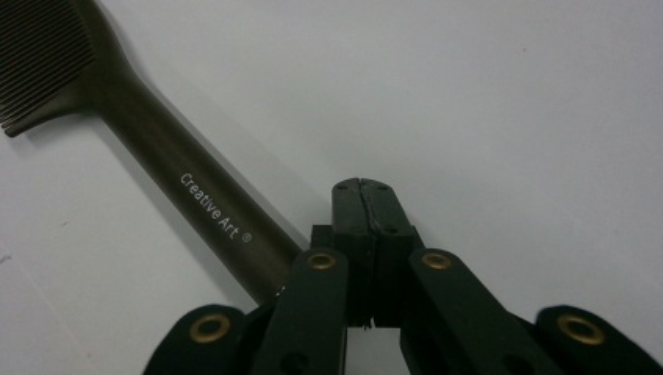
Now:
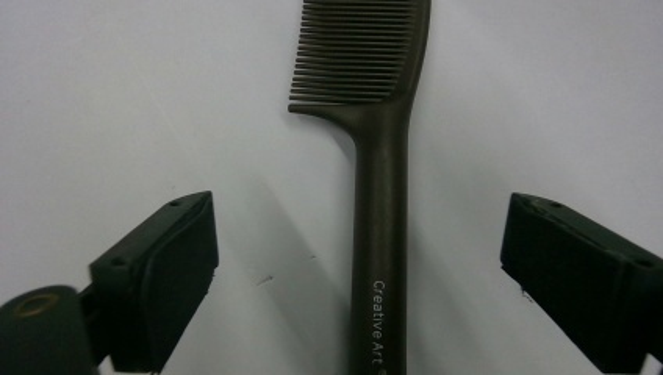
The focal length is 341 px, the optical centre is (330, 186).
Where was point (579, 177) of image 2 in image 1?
[353, 96]
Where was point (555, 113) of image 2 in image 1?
[321, 49]
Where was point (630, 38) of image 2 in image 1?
out of view
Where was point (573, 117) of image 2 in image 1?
[338, 50]
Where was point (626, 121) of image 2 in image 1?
[389, 46]
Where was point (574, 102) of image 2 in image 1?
[338, 39]
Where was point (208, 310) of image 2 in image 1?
out of view
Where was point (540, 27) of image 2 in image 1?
out of view
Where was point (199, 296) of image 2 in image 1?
on the gripper
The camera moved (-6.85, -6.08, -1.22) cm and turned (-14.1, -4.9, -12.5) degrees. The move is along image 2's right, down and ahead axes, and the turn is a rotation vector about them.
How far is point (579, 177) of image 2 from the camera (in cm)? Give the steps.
Same point in image 1: (353, 96)
Lens distortion: small
Without the rotation = (353, 96) rotated by (14.1, 4.9, 12.5) degrees = (417, 8)
Shift in y = 8 − 177 = -169 px
Pixels from centre = 8 − 186 = -178 px
Depth = (focal length × move down − pixels from centre × move ahead) / shift = (341 × (-6.08) − (-178) × (-1.22)) / (-169) = (-2073.28 − 217.16) / (-169) = -2290.44 / (-169) = 13.6 cm
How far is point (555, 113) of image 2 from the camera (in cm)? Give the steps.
Same point in image 1: (321, 49)
Lens distortion: small
Without the rotation = (321, 49) rotated by (14.1, 4.9, 12.5) degrees = (396, -57)
Shift in y = -57 − 113 = -170 px
Pixels from centre = -57 − 186 = -243 px
Depth = (focal length × move down − pixels from centre × move ahead) / shift = (341 × (-6.08) − (-243) × (-1.22)) / (-170) = (-2073.28 − 296.46) / (-170) = -2369.74 / (-170) = 13.9 cm
